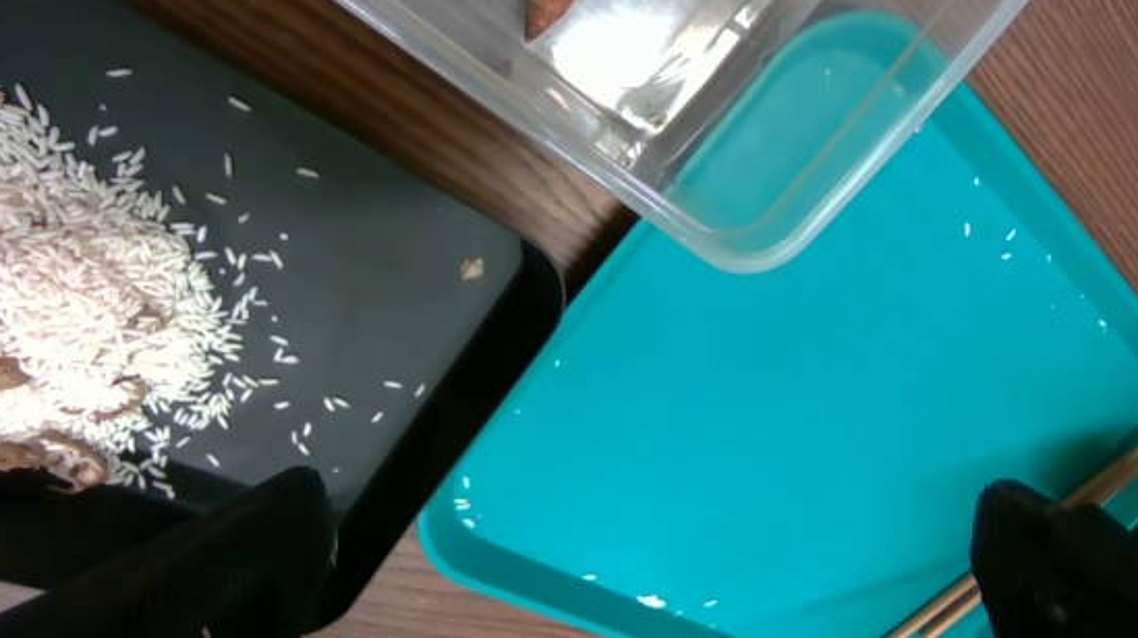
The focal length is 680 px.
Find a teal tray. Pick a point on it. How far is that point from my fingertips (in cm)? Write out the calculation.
Where the fingertips would meet: pixel (648, 506), depth ≈ 9.5 cm
Teal tray: pixel (757, 429), depth ≈ 33.1 cm
Forward = object depth − fingertip depth = 33.1 − 9.5 = 23.6 cm
Right of the fingertips ≈ 5.1 cm
Down from the fingertips ≈ 4.6 cm
Straight-line distance = √(forward² + right² + down²) = √(23.6² + 5.1² + 4.6²) = 24.6 cm
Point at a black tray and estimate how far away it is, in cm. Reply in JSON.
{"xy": [384, 315], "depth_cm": 25.5}
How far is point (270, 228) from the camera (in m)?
0.231
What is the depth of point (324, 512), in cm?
9.6
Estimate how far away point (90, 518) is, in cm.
24.4
